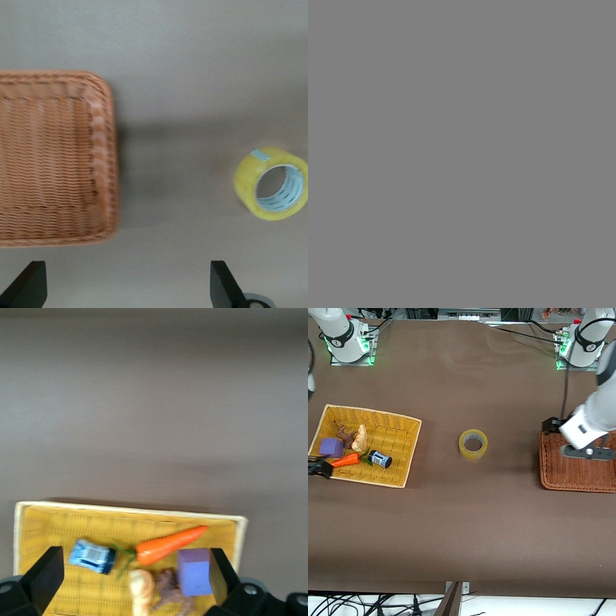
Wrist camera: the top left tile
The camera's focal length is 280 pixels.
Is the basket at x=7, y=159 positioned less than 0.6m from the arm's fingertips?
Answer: Yes
